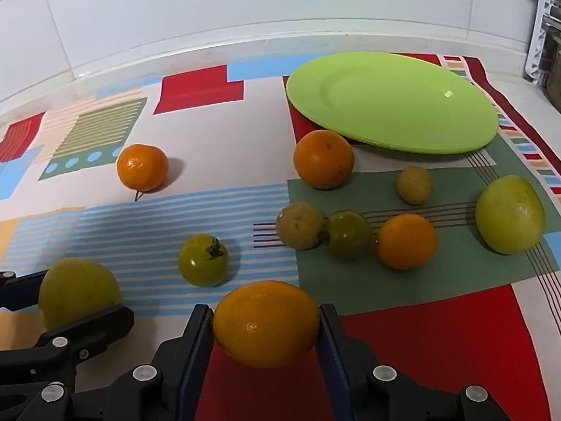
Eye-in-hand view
If the yellow-orange fruit at pixel x=267, y=324 slides left in the image, does the sideways gap between it and the stemmed tangerine at pixel x=142, y=167 get smaller?
Answer: yes
If this scene were split into depth-ordered layers for compositing, would the layer for the stemmed tangerine at pixel x=142, y=167 sit below the layer for the yellow-orange fruit at pixel x=267, y=324?
Answer: yes
Would an on-camera flash light the green tomato at pixel x=202, y=259 more strongly than the yellow-orange fruit at pixel x=267, y=324?
Answer: no
After rotating the image 180 degrees, would the green tomato at pixel x=202, y=259 be shown higher than the stemmed tangerine at pixel x=142, y=167?
Answer: yes
